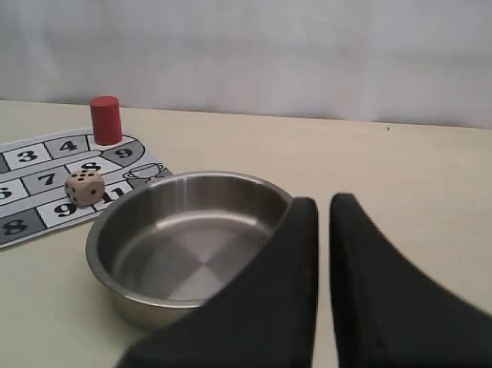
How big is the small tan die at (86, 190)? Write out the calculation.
Actual span ≈ 3.7 cm
Opposite edges: (79, 171), (91, 204)
Apparent span = √((91 - 79)² + (204 - 171)²) = 35 px
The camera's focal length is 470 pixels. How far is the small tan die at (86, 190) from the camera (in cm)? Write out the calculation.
Depth = focal length × actual span / apparent span = 470 × 3.7 / 35 = 49.7 cm
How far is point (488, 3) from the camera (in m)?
0.648
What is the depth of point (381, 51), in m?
0.682
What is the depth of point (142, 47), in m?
0.684
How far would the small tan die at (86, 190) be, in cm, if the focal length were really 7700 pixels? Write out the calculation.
Depth = focal length × actual span / apparent span = 7700 × 3.7 / 35 = 814.0 cm
